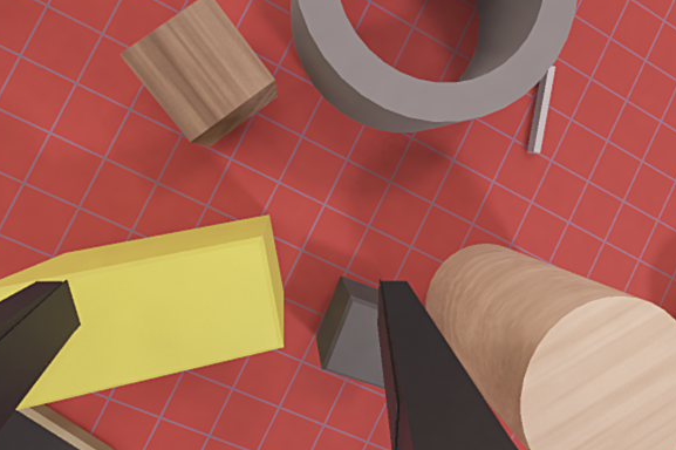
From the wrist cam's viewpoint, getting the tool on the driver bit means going up.
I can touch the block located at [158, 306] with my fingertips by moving 2.5cm left, 1.2cm down and 1.3cm forward.
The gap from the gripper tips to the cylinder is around 9.8cm.
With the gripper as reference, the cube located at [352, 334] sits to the right.
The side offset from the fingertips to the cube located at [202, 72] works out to 1.8cm left.
